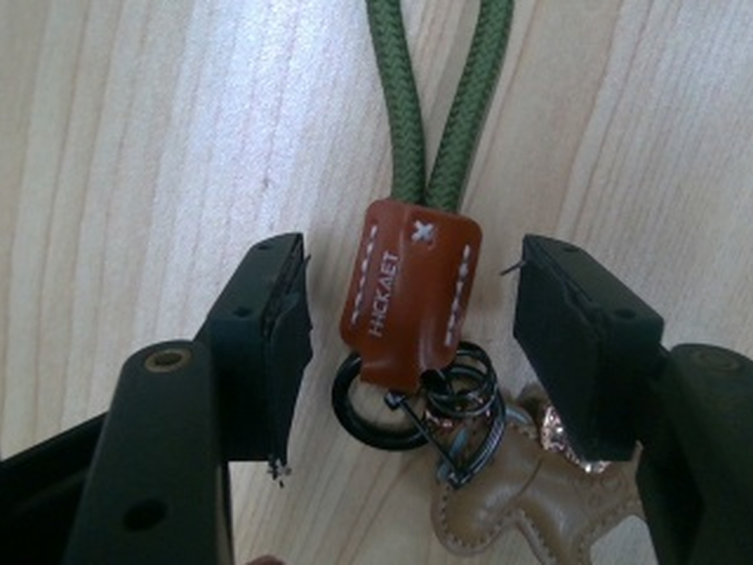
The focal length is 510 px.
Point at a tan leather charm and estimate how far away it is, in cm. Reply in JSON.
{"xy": [532, 493], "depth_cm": 11.4}
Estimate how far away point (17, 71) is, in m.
0.11
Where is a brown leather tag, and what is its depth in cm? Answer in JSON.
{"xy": [420, 241], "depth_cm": 10.4}
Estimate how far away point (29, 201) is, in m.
0.12
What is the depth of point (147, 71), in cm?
11.1
